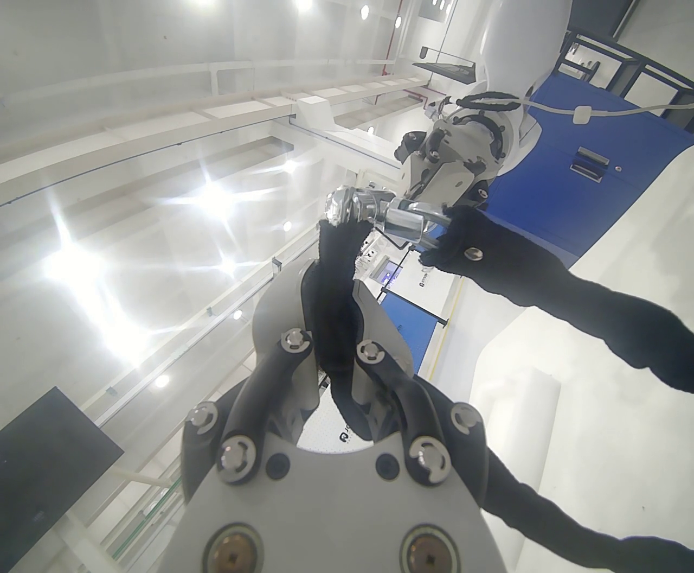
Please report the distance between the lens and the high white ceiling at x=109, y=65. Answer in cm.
270 centimetres
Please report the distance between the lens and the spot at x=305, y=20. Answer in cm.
404 centimetres
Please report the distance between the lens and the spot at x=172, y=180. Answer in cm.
369 centimetres
